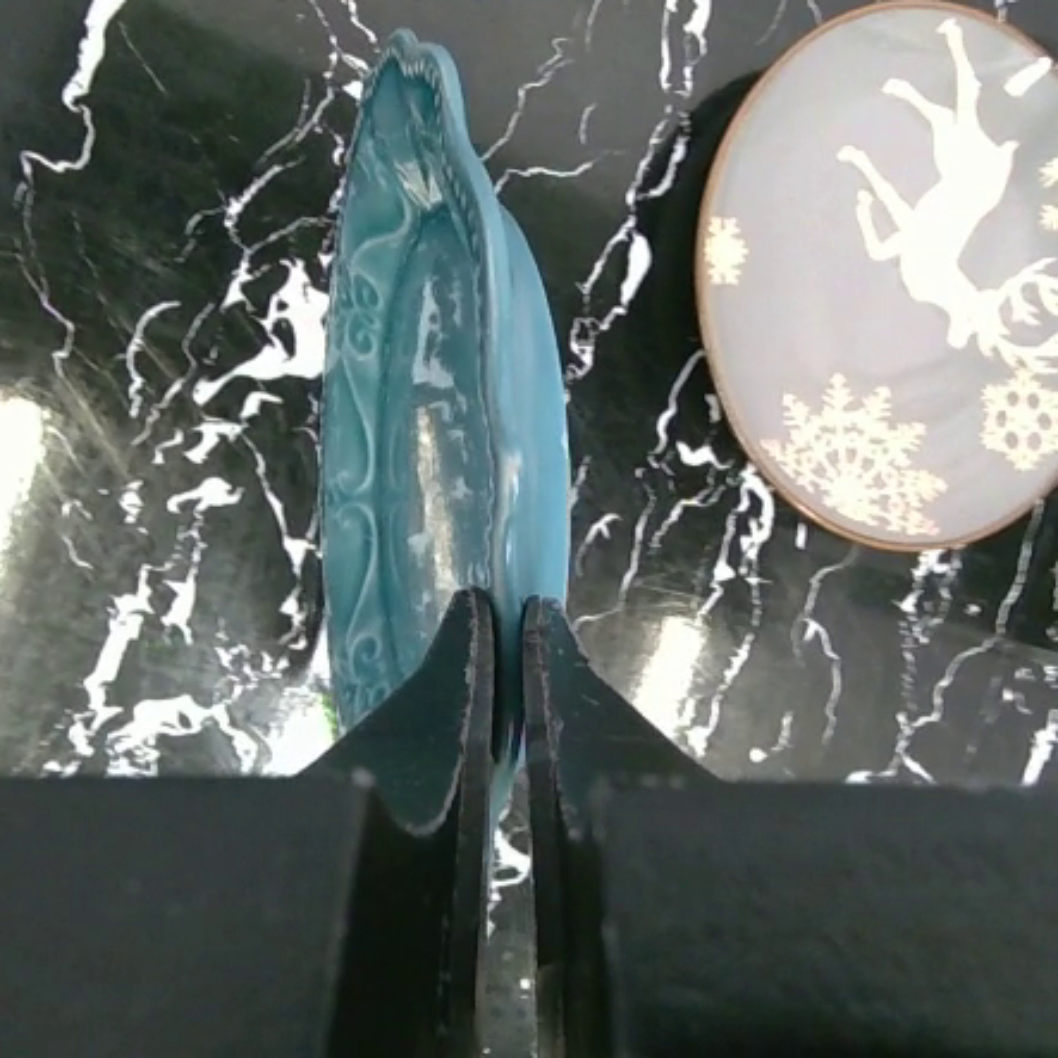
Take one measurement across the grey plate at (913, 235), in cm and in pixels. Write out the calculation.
Actual span ≈ 21.0 cm
Edge pixels: (913, 3), (913, 548)
Apparent span = 548 − 3 = 545 px
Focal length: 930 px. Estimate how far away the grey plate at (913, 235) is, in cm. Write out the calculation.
Distance = focal length × actual span / apparent span = 930 × 21.0 / 545 = 35.8 cm
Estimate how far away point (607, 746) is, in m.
0.085
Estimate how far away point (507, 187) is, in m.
0.339
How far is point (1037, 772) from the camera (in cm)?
45.1
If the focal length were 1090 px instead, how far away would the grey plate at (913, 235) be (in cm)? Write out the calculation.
Distance = focal length × actual span / apparent span = 1090 × 21.0 / 545 = 42.0 cm
